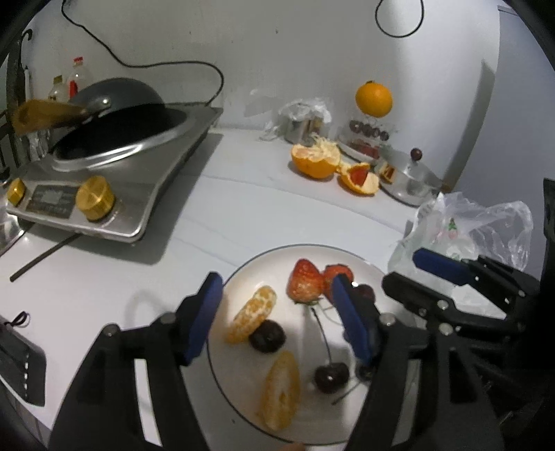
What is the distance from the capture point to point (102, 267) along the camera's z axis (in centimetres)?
17.9

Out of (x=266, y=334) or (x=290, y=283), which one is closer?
(x=266, y=334)

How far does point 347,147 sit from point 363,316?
50.3 cm

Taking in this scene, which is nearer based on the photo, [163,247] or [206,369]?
[206,369]

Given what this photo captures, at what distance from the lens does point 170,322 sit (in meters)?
0.071

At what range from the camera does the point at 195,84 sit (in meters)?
0.449

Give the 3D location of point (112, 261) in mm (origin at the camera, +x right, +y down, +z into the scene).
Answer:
(-187, 42, 189)

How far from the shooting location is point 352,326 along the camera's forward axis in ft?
0.269

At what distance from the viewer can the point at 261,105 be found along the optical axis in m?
0.523

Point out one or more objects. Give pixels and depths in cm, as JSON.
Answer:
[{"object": "long-stemmed cherry", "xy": [331, 377], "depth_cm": 11.9}, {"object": "dark cherry", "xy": [268, 335], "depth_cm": 14.1}, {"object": "orange segment", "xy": [252, 314], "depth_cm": 14.4}]

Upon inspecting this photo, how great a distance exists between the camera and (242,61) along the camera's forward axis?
0.428m

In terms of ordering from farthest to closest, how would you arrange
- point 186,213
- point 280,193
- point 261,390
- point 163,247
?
point 280,193 > point 186,213 > point 163,247 > point 261,390

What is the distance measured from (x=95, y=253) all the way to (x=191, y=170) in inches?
8.64

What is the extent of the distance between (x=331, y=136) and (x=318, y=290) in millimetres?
557

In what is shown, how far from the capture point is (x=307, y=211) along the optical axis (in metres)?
0.312

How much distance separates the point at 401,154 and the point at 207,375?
50.5cm

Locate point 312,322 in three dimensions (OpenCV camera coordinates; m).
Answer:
(0.033, 0.089, 0.175)

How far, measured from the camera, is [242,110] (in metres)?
0.526
